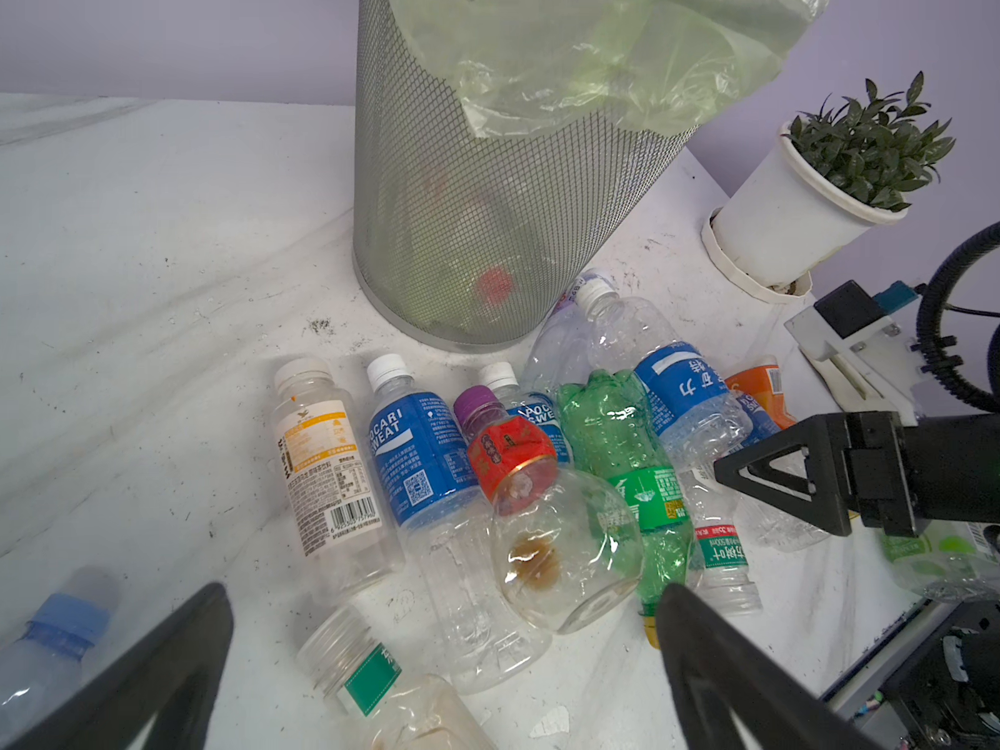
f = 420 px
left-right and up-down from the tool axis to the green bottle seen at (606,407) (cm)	right by 11.2; down by 6.4
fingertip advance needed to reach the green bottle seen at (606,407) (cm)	18.3
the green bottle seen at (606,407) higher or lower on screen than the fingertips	higher
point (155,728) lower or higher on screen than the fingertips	lower
